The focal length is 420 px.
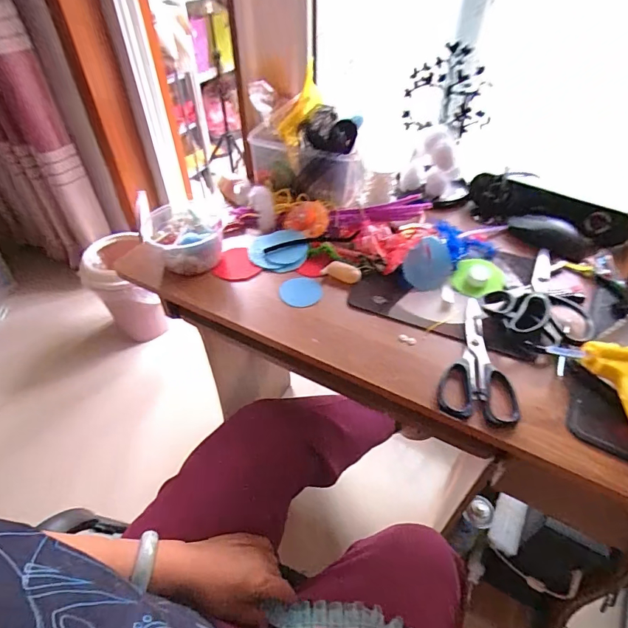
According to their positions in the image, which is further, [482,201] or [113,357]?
[113,357]

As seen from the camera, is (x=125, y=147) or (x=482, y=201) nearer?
(x=482, y=201)

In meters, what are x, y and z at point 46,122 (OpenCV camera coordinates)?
(-0.778, -0.556, 1.241)

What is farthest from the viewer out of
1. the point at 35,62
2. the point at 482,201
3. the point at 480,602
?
the point at 35,62

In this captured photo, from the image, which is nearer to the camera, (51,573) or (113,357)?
(51,573)

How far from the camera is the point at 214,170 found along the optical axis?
6.746ft

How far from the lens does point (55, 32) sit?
3.683ft

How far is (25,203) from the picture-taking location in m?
1.485

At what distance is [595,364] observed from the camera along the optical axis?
444 millimetres

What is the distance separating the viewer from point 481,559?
0.889 metres

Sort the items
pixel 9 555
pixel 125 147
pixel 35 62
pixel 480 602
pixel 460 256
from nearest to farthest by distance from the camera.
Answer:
pixel 9 555 < pixel 460 256 < pixel 480 602 < pixel 35 62 < pixel 125 147

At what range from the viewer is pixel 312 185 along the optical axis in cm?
68.8

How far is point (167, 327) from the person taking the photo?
1392mm

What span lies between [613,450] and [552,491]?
0.328 feet

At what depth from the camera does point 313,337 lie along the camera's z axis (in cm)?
51.7

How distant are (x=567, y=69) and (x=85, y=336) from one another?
4.899ft

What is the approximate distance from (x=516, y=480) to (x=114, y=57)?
4.842 feet

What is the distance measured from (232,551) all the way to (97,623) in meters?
0.224

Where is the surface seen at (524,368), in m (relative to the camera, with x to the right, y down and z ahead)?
(0.253, 0.066, 0.494)

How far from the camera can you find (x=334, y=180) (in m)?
0.698

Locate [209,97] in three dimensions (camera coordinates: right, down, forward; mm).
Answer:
(-472, -984, 1935)

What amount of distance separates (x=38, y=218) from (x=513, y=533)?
1.732m

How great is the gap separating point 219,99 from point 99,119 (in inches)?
29.05
